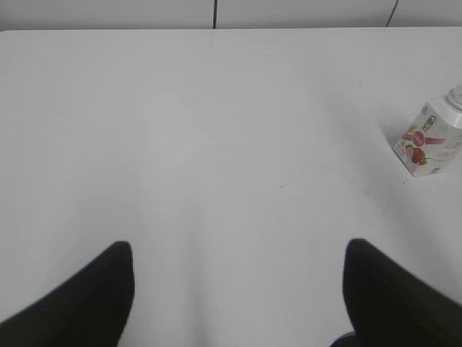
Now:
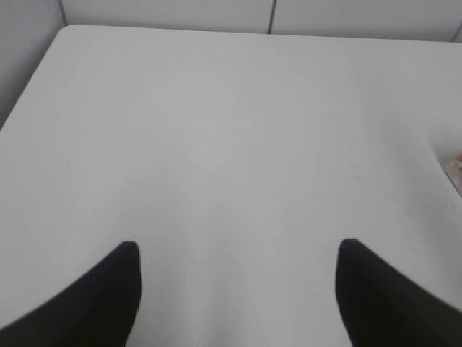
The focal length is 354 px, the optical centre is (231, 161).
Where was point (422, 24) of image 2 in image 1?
[358, 11]
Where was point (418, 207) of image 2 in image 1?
[374, 186]
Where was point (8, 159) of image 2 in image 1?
out of view
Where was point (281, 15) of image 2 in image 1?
[225, 10]
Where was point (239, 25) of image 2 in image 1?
[183, 22]
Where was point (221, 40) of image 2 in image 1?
[166, 38]
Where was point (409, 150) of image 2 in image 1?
[360, 134]
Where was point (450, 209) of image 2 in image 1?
[402, 185]
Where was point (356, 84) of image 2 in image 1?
[304, 74]
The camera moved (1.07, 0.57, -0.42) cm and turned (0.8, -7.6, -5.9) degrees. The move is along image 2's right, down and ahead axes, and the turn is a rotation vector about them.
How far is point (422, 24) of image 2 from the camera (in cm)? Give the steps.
Match in image 1: (358, 11)
Lens distortion: small
Corrected for the turn = (358, 11) rotated by (-0.8, 7.6, 5.9) degrees = (429, 25)
Parallax in x = 429 − 422 = 7 px, too small to triangulate
Depth by eye ≈ 69.5 cm
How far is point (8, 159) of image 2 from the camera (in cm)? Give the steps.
Match in image 1: out of view, so can't triangulate
Depth by eye ≈ 44.4 cm
